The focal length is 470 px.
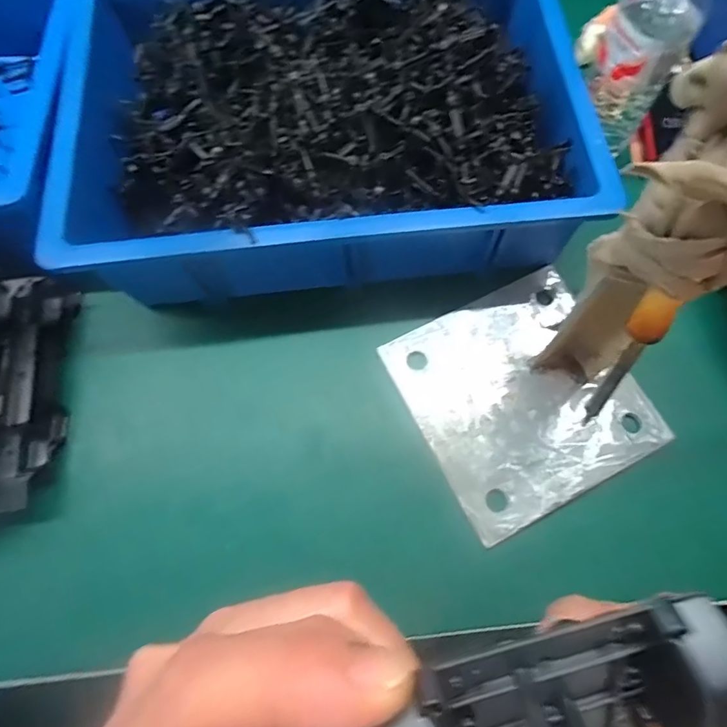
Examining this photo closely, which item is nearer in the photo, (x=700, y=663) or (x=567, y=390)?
(x=700, y=663)

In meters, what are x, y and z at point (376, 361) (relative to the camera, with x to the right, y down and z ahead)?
(0.014, -0.002, 0.440)

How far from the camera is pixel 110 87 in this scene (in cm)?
45.5

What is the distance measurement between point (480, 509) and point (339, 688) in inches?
12.78

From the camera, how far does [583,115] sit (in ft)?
1.27

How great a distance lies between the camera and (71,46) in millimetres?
446

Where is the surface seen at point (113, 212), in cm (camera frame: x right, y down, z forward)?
(-22.5, -13.8, 45.4)

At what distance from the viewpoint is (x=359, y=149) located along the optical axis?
38.8 centimetres

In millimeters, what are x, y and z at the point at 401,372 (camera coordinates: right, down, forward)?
(37, 8, 432)

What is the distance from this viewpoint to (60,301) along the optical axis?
1.531 feet

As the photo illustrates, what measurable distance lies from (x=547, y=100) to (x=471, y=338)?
240mm

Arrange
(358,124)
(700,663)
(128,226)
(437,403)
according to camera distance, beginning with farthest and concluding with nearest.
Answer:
(128,226), (437,403), (358,124), (700,663)

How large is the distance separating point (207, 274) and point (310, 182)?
147 mm

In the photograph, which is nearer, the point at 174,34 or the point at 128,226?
the point at 174,34

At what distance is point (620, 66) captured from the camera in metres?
0.39

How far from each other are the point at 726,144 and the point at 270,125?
30.3cm

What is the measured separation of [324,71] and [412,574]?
0.42m

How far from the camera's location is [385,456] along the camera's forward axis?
0.43m

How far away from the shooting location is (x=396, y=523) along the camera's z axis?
0.42 m

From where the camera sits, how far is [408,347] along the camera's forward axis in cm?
44.0

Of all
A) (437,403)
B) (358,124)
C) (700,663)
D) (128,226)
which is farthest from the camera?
(128,226)

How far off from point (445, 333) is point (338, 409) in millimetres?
122

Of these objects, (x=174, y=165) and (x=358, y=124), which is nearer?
(x=358, y=124)
